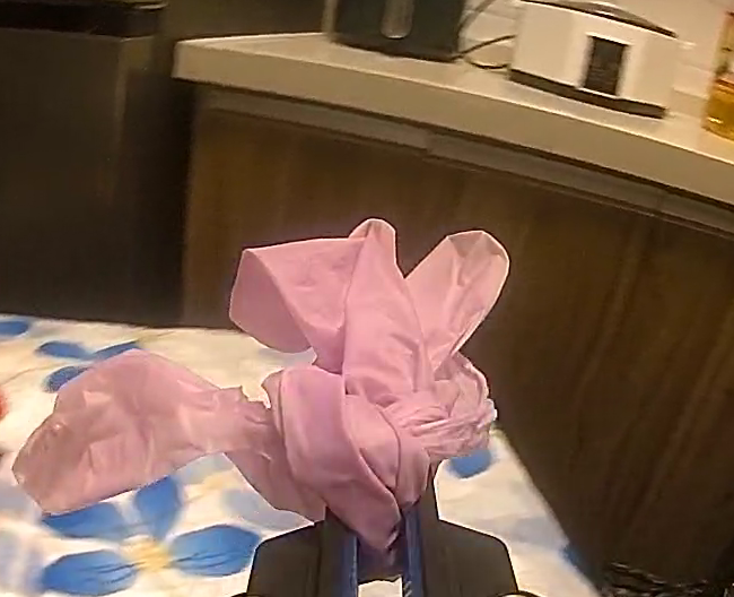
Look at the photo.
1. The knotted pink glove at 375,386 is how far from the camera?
about 11.3 cm
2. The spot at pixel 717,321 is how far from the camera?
about 81.1 cm
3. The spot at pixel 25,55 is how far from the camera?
about 78.5 cm
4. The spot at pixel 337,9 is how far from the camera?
about 110.5 cm
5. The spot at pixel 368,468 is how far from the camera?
about 9.7 cm
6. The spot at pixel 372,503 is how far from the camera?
about 9.8 cm
